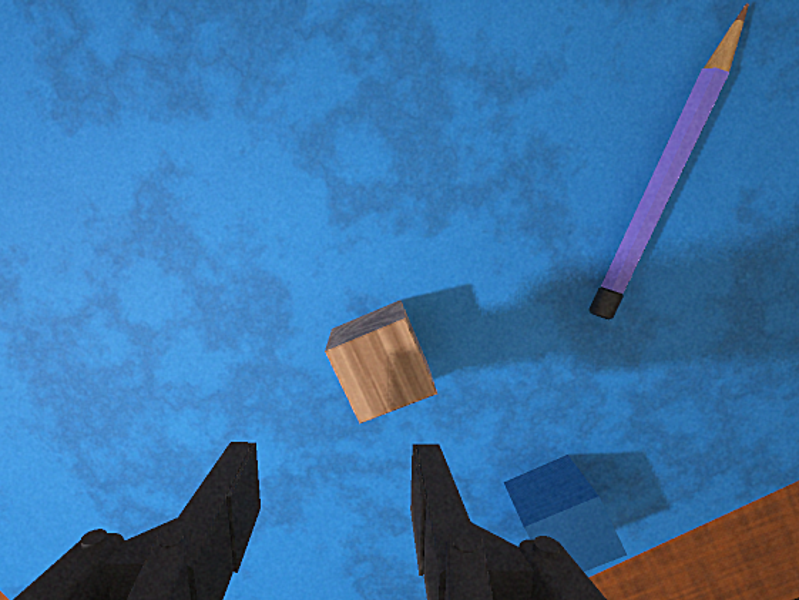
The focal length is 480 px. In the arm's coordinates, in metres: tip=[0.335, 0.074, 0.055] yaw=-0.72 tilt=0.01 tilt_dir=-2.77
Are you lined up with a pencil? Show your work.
Pencil: at (667, 173)
Spot straight below the gripper: (348, 372)
Offset right in the image: about 0.120 m
Offset up in the image: about 0.084 m
Image right, in the arm's axes = (cos(yaw), sin(yaw)) = (cos(-0.72), sin(-0.72)) = (0.752, -0.659)
Image up, in the arm's axes = (-sin(yaw), cos(yaw)) = (0.659, 0.752)
Move = offset right * image right + offset up * image up = 0.120 * (0.752, -0.659) + 0.084 * (0.659, 0.752) = (0.146, -0.016) m
Goal = tip + move = (0.335, 0.074) + (0.146, -0.016) = (0.481, 0.058) m
Distance to move = sqrt(0.146^2 + (-0.016)^2) = 0.147 m
Lined up (within 0.02 m)? 0.147 >= 0.02, so no
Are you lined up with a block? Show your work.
Block: at (379, 362)
Spot straight below the gripper: (348, 372)
Offset right in the image: about 0.013 m
Offset up in the image: about 0.017 m
Image right, in the arm's axes = (cos(yaw), sin(yaw)) = (cos(-0.72), sin(-0.72)) = (0.752, -0.659)
Image up, in the arm's axes = (-sin(yaw), cos(yaw)) = (0.659, 0.752)
Move = offset right * image right + offset up * image up = 0.013 * (0.752, -0.659) + 0.017 * (0.659, 0.752) = (0.021, 0.004) m
Goal = tip + move = (0.335, 0.074) + (0.021, 0.004) = (0.356, 0.078) m
Distance to move = sqrt(0.021^2 + 0.004^2) = 0.021 m
Lined up (within 0.02 m)? 0.021 >= 0.02, so no
